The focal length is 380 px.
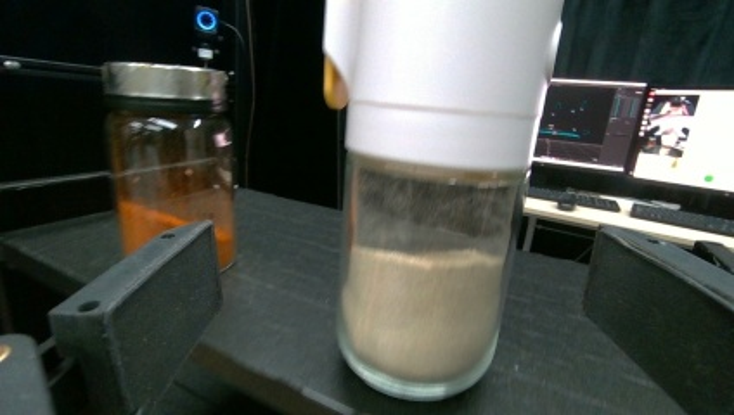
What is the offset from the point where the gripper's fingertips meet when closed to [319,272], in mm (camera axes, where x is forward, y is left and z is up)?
(100, 35, -30)

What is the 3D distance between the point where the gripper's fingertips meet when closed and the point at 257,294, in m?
0.101

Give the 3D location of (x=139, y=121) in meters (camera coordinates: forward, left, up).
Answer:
(0.160, 0.097, 0.036)

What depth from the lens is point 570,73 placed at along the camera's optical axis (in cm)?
196.2

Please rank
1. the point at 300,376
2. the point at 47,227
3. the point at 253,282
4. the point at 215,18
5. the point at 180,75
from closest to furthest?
the point at 300,376, the point at 180,75, the point at 253,282, the point at 47,227, the point at 215,18

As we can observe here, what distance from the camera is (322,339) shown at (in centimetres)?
15.4

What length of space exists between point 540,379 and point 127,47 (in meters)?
1.211

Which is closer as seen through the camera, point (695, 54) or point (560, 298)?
point (560, 298)

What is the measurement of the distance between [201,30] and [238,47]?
117 millimetres

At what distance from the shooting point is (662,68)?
1.767 metres

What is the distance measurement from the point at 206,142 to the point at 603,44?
2.259 metres

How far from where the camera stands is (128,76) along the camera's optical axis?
155mm

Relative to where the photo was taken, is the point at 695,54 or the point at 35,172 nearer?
the point at 35,172

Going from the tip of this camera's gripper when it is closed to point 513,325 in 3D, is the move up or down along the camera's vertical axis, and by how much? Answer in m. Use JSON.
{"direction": "down", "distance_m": 0.050}

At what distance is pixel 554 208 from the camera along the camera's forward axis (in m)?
1.482

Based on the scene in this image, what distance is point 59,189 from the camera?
0.244 meters

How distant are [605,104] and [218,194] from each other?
2.010 metres

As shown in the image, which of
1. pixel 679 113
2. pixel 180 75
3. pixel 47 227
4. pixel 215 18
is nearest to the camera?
pixel 180 75

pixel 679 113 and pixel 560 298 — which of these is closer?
pixel 560 298

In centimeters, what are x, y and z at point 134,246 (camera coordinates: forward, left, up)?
(17.9, 11.1, -1.9)

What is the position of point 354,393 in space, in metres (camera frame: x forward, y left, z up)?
(0.127, 0.004, -0.063)

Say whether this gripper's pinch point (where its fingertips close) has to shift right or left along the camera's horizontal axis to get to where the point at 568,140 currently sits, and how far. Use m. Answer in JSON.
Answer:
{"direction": "right", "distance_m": 0.976}

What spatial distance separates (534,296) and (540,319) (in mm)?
24

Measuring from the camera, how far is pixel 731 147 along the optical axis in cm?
151.9

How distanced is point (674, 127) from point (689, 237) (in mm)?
676

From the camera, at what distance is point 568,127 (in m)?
1.818

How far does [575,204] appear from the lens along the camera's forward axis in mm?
1552
